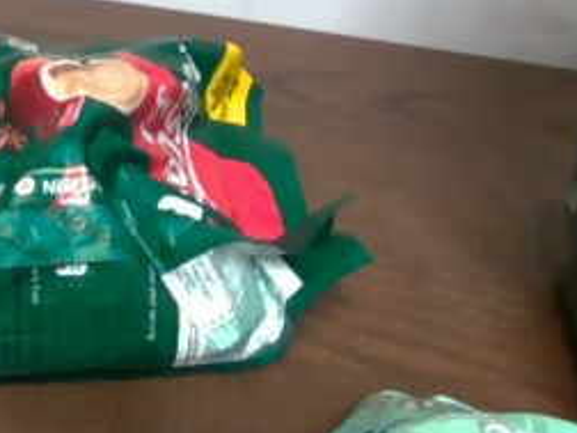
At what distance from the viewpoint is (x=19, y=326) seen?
0.269 m

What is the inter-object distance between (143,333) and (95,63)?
0.132m

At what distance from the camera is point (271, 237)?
351mm

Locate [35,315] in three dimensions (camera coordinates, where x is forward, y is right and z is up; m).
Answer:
(0.268, -0.094, -0.037)

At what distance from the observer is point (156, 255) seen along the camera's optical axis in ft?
0.930

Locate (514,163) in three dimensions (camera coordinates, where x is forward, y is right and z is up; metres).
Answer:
(0.506, 0.137, 0.034)

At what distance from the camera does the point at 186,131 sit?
1.248 feet

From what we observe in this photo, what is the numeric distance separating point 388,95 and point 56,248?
34.6 cm

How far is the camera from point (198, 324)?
293 millimetres

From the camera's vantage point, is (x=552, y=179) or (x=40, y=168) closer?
(x=40, y=168)

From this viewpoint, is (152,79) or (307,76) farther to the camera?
(307,76)

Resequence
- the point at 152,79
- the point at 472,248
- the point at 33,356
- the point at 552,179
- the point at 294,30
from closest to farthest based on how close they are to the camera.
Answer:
1. the point at 33,356
2. the point at 152,79
3. the point at 472,248
4. the point at 552,179
5. the point at 294,30

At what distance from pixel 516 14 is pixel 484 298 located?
30.1cm

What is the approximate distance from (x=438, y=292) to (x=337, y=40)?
0.291 meters

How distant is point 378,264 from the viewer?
401 millimetres

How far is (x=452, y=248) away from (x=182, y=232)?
0.589 feet

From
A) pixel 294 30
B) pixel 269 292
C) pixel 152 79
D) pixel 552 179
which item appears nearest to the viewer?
pixel 269 292

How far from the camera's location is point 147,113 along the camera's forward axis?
332 mm

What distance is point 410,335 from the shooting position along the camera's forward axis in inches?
14.35

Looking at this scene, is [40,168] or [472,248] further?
[472,248]

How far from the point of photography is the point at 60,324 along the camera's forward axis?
0.892ft

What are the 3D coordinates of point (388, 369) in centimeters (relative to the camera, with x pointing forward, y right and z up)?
(34.4, 4.1, -6.6)

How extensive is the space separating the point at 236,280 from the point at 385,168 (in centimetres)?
19.8
